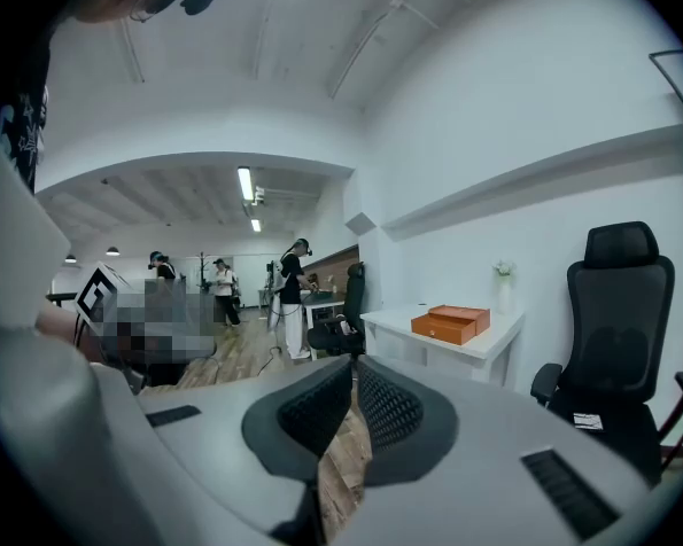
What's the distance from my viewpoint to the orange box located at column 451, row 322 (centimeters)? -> Somewhere near 68.2 cm.
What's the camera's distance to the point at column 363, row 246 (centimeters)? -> Roughly 199.7 cm.
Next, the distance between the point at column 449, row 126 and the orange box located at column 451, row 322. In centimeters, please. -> 127.1 cm
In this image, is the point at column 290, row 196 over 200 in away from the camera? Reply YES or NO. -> NO
